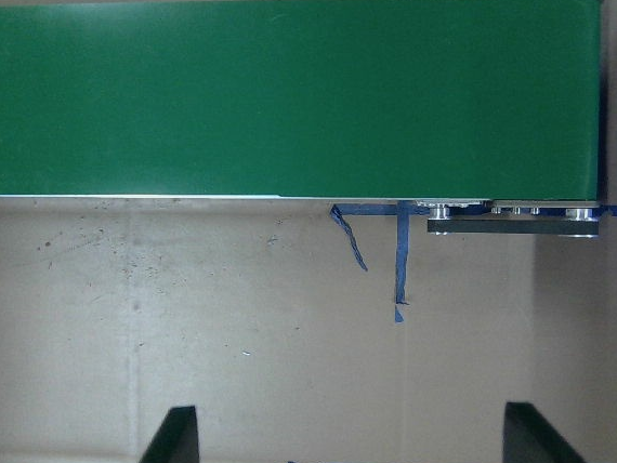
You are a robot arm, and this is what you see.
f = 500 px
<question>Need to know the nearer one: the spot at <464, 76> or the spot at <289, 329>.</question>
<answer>the spot at <464, 76></answer>
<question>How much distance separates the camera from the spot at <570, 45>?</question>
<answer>366mm</answer>
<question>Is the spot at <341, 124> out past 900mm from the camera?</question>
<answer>no</answer>
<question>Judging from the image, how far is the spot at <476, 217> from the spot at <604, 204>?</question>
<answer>137mm</answer>
